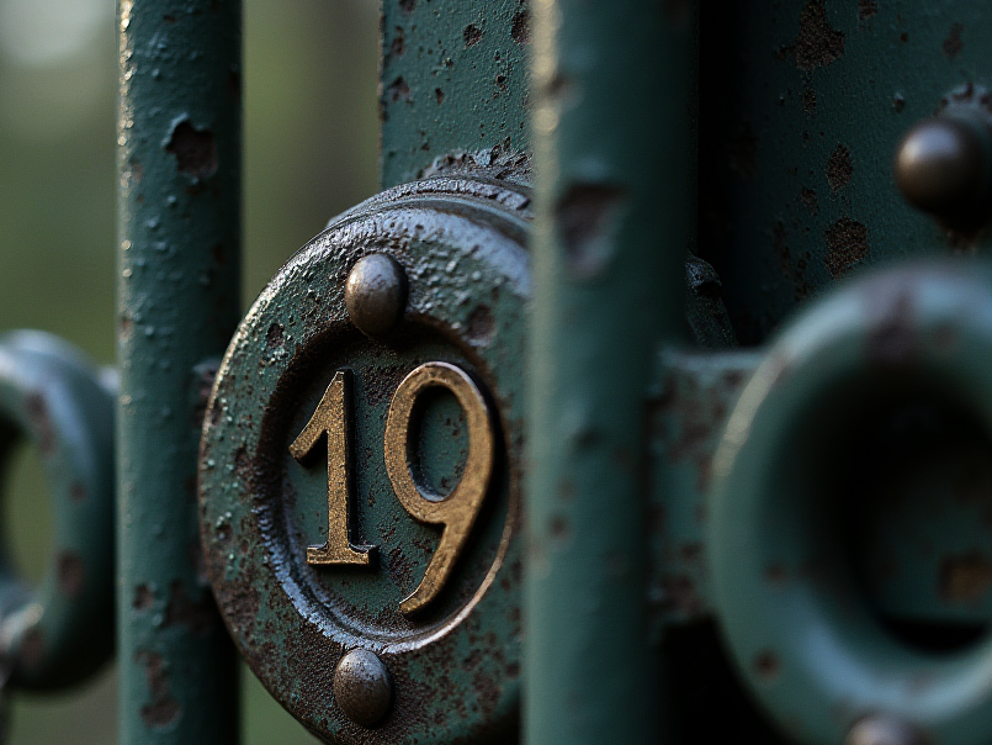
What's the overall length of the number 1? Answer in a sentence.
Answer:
Measured end to end, the number 1 is approximately 0.027 m.
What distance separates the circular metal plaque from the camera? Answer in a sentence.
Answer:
Measured from the camera, the circular metal plaque is 0.265 m away.
